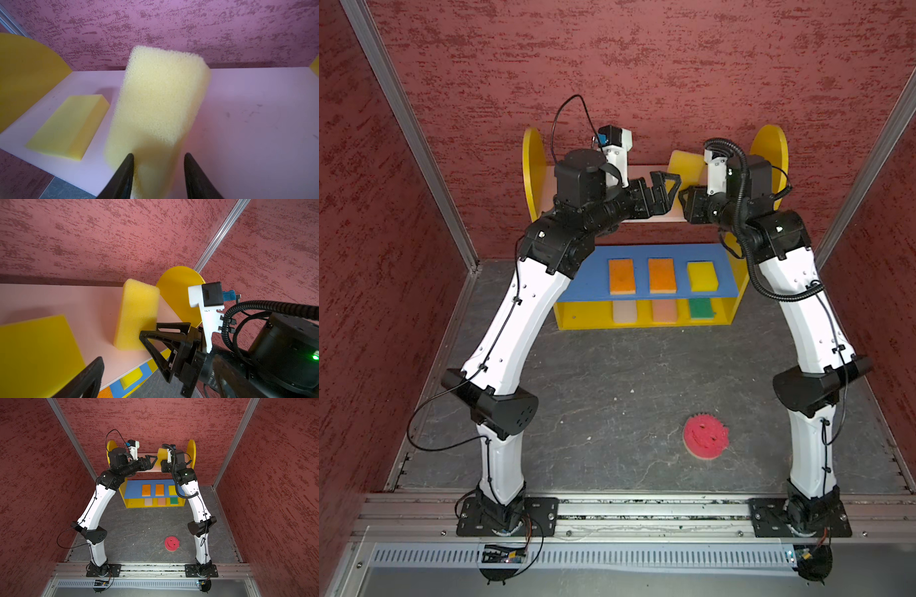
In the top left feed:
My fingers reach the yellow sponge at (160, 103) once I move 0 centimeters to the right, 4 centimeters up and 1 centimeter forward.
